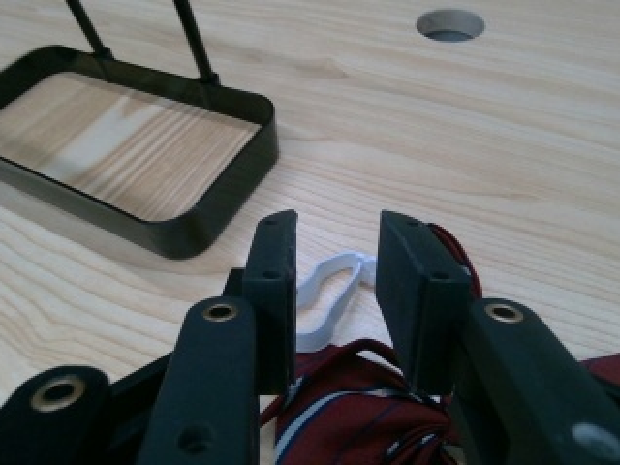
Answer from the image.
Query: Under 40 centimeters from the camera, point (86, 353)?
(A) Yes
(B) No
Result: (A)
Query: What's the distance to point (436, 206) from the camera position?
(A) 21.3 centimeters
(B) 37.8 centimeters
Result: (A)
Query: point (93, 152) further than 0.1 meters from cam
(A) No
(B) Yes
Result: (B)
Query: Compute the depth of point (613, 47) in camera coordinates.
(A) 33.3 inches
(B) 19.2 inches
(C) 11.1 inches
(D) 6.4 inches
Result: (C)
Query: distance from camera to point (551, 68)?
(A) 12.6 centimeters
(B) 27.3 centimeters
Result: (B)
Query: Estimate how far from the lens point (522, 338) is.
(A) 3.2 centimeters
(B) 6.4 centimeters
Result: (B)
